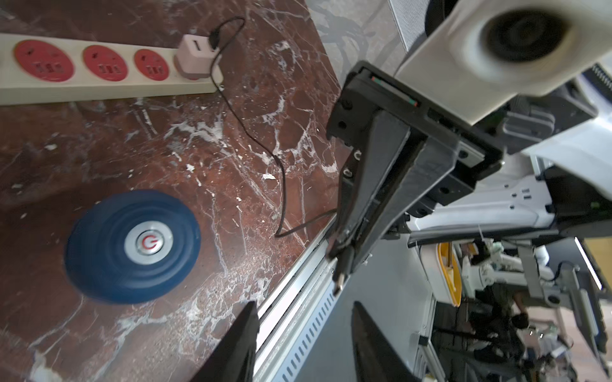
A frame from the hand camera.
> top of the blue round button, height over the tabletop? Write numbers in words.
eleven centimetres
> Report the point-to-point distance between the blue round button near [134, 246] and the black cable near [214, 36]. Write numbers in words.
twenty-three centimetres
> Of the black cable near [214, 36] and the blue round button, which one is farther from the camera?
the black cable
